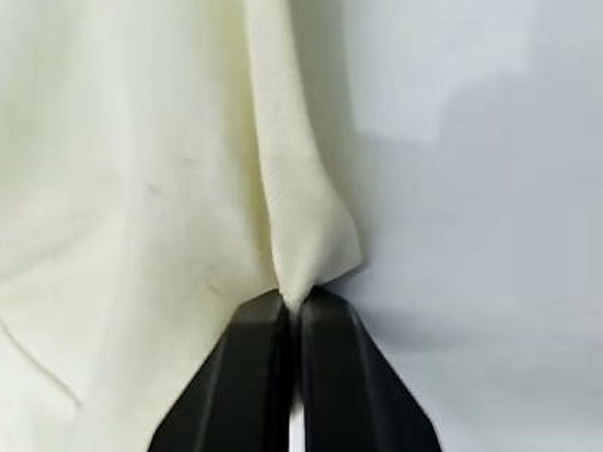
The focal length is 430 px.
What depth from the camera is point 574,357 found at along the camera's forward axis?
0.08 metres

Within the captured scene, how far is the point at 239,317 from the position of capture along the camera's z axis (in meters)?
0.07

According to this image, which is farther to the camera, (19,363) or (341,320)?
(19,363)

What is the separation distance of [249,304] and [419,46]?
0.191 feet

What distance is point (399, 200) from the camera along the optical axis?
0.293 feet

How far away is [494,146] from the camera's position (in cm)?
8.3

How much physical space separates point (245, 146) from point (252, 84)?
11 millimetres

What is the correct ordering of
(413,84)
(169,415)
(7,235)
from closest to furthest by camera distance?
1. (169,415)
2. (413,84)
3. (7,235)

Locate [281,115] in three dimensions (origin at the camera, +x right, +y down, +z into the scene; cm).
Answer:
(-0.3, -1.9, 8.1)

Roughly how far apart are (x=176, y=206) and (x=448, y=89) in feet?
0.19

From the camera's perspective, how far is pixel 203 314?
99 mm

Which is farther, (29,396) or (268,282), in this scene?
(29,396)

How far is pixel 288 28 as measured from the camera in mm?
80

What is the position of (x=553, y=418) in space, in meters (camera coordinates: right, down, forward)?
(0.053, 0.040, 0.083)

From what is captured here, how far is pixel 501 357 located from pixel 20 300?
0.484 ft

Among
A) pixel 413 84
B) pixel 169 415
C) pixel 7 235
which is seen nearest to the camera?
pixel 169 415

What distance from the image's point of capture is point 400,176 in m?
0.09

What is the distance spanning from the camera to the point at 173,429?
6.0 cm

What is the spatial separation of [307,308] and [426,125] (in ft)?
0.14

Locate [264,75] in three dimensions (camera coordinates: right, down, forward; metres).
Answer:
(-0.006, -0.025, 0.081)

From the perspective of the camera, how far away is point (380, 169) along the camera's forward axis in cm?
8.9

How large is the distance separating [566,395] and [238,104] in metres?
0.09
